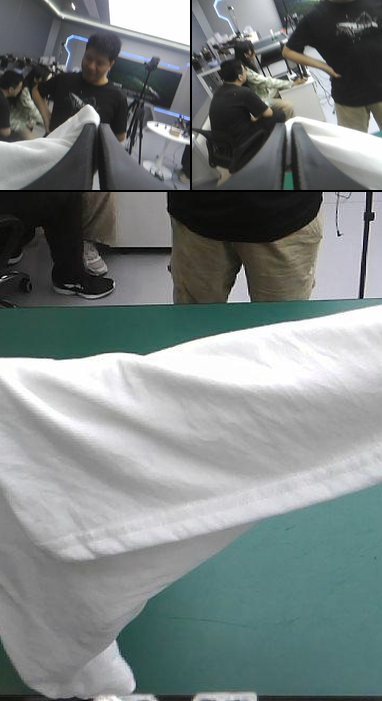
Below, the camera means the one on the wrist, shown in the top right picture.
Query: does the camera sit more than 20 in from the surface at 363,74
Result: yes
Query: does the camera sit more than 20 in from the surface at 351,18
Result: yes
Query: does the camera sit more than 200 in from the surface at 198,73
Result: no
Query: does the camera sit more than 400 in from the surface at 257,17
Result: no
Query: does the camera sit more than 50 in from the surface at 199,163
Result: yes
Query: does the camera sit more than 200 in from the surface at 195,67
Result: no
